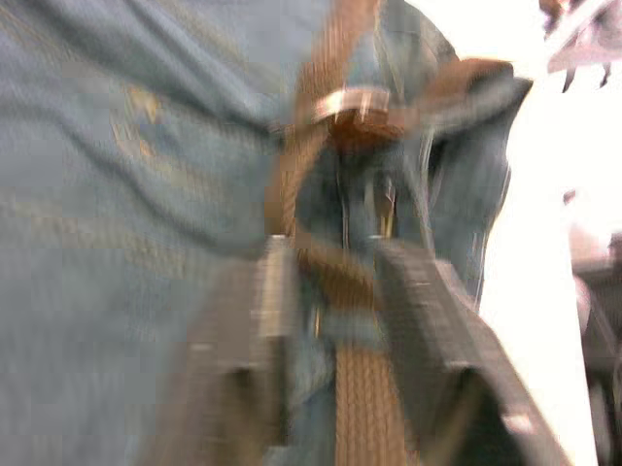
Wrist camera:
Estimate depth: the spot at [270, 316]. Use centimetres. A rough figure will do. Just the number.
7
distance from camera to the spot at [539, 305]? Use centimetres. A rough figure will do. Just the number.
23
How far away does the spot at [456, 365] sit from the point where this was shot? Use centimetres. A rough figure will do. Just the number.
6
